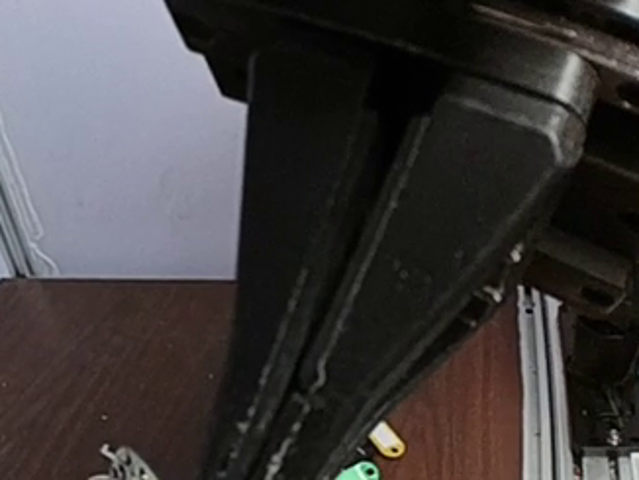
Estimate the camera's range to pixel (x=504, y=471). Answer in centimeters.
approx. 48.5cm
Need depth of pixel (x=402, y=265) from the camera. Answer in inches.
approx. 3.4in
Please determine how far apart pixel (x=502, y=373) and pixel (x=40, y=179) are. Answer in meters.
approx. 0.656m
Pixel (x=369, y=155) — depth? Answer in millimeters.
approx. 92mm
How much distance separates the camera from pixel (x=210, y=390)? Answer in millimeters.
approx. 617mm
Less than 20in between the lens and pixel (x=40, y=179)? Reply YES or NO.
NO
